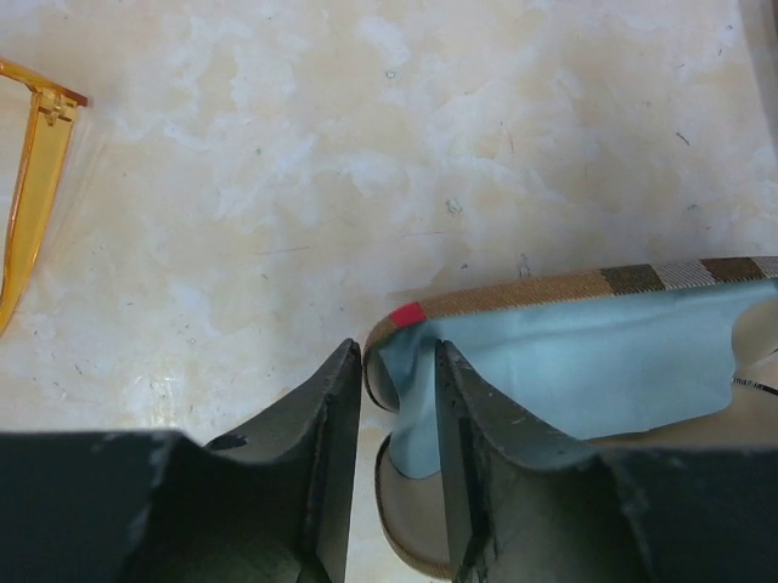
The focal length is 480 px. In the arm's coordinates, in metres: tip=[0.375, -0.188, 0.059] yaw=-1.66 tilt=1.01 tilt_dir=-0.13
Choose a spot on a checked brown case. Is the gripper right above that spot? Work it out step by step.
Checked brown case: pixel (547, 288)
Spot straight below the gripper: (398, 353)
Error right in the picture ≈ 0.043 m
Error up in the picture ≈ 0.018 m
Picture right, in the arm's axes = (cos(yaw), sin(yaw)) = (cos(-1.66), sin(-1.66)) = (-0.089, -0.996)
Picture up, in the arm's axes = (-sin(yaw), cos(yaw)) = (0.996, -0.089)
Move = error right * picture right + error up * picture up = 0.043 * (-0.089, -0.996) + 0.018 * (0.996, -0.089) = (0.014, -0.044) m
Goal = tip + move = (0.375, -0.188) + (0.014, -0.044) = (0.389, -0.232) m
Distance to move = sqrt(0.014^2 + (-0.044)^2) = 0.046 m
Lined up (within 0.02 m)? 0.046 >= 0.02, so no
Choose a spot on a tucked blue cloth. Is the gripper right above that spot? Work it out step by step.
Tucked blue cloth: pixel (584, 364)
Spot straight below the gripper: (398, 353)
Error right in the picture ≈ 0.064 m
Error up in the picture ≈ -0.004 m
Picture right, in the arm's axes = (cos(yaw), sin(yaw)) = (cos(-1.66), sin(-1.66)) = (-0.089, -0.996)
Picture up, in the arm's axes = (-sin(yaw), cos(yaw)) = (0.996, -0.089)
Move = error right * picture right + error up * picture up = 0.064 * (-0.089, -0.996) + (-0.004) * (0.996, -0.089) = (-0.010, -0.063) m
Goal = tip + move = (0.375, -0.188) + (-0.010, -0.063) = (0.365, -0.251) m
Distance to move = sqrt((-0.010)^2 + (-0.063)^2) = 0.064 m
Lined up (within 0.02 m)? 0.064 >= 0.02, so no
